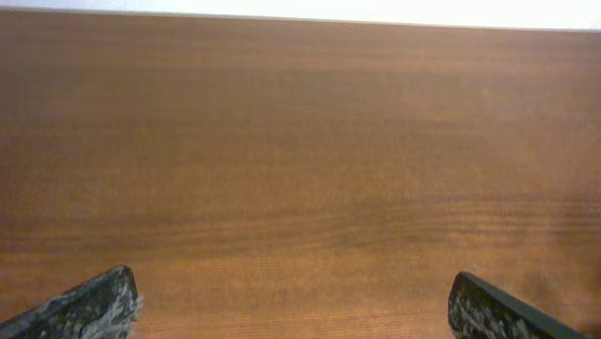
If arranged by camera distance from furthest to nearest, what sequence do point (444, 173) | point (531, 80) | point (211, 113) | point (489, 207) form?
1. point (531, 80)
2. point (211, 113)
3. point (444, 173)
4. point (489, 207)

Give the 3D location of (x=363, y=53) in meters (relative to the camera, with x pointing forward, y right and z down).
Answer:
(0.508, 0.098, -0.180)

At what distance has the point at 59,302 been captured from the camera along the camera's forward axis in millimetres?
69

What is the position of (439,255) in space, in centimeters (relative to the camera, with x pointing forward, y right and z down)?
(30.3, 13.0, 8.0)

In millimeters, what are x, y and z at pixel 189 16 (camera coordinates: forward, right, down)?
(531, -182, -250)

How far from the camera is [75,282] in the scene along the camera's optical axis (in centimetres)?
25.8

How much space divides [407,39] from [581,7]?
1.138 feet

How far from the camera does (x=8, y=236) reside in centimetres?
27.6

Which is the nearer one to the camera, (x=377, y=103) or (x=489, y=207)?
(x=489, y=207)

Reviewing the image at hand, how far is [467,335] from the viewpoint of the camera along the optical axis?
8.7 centimetres

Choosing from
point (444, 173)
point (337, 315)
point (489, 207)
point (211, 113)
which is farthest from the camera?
point (211, 113)

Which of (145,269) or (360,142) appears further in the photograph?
(360,142)

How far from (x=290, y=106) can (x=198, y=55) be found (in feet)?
0.541

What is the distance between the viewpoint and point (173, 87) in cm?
41.8

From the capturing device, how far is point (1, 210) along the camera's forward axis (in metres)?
0.291

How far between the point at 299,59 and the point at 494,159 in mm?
292

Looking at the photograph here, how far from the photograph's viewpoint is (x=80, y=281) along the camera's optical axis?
259 mm

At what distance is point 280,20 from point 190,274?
44.3 centimetres

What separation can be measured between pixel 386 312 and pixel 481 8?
571 mm

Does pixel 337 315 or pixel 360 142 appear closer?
pixel 337 315

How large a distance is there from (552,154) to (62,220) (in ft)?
1.781

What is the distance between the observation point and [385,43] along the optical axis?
533mm

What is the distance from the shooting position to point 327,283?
27.7 centimetres
